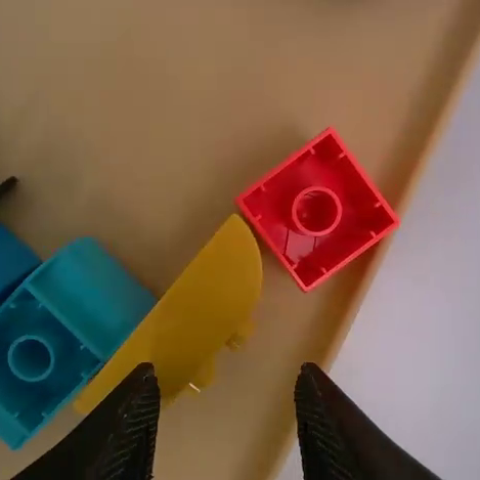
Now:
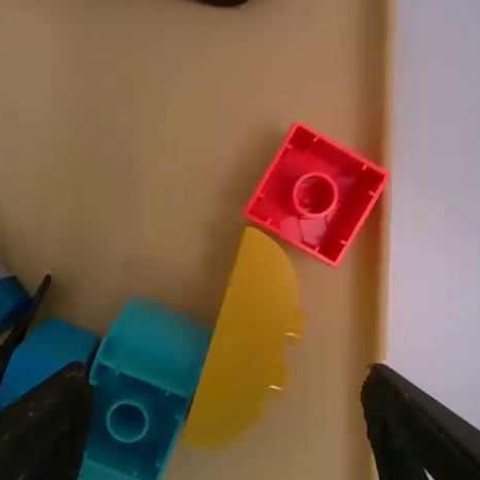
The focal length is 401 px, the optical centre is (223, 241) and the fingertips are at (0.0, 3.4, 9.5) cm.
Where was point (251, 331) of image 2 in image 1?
[190, 320]
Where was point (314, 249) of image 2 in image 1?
[292, 265]
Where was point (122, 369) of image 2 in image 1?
[45, 304]
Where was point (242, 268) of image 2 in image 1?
[209, 252]
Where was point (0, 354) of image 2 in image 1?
out of view
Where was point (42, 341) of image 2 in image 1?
out of view
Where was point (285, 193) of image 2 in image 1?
[286, 197]
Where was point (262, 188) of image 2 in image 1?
[266, 182]
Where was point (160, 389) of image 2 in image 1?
[76, 339]
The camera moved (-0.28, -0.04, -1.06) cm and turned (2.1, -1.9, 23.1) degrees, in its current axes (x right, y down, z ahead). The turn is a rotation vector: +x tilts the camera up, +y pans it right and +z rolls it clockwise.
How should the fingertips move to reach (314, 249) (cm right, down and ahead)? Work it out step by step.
Match in image 1: (292, 265)
Lens distortion: small
With the camera's turn undone = (292, 265) rotated by (-2.1, 1.9, -23.1) degrees = (312, 248)
Disparity in x = 312 − 314 = -2 px, too small to triangulate
Estimated depth ≈ 12.2 cm
Right of the camera = (x − centre x) × depth / focal length = (314 − 223) × 12.2 / 401 = 2.8 cm
Down from the camera = (y − centre y) × depth / focal length = (249 − 241) × 12.2 / 401 = 0.2 cm
From the fingertips = (right, down, depth) − fingertips = (2.8, 0.2, 12.2) − (0.0, 3.4, 9.5) = (2.8, -3.2, 2.7) cm
Between the fingers? no
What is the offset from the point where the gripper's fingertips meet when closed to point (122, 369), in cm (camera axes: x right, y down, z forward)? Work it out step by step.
Match in image 1: (45, 304)
Lens distortion: small
With the camera's turn undone = (45, 304) rotated by (-2.1, 1.9, -23.1) degrees = (100, 380)
Disparity in x = 100 − 122 = -22 px
Pixels from centre = 100 − 223 = -123 px
Depth = (focal length × move right − pixels from centre × move ahead) / disparity = (401 × (-0.28) − (-123) × (-1.06)) / (-22) = (-112.28 − 130.38) / (-22) = -242.66 / (-22) = 11.0 cm
Right of the camera = (x − centre x) × depth / focal length = (122 − 223) × 11.0 / 401 = -2.8 cm
Down from the camera = (y − centre y) × depth / focal length = (369 − 241) × 11.0 / 401 = 3.5 cm
From the fingertips = (right, down, depth) − fingertips = (-2.8, 3.5, 11.0) − (0.0, 3.4, 9.5) = (-2.8, 0.1, 1.5) cm
Between the fingers? maybe
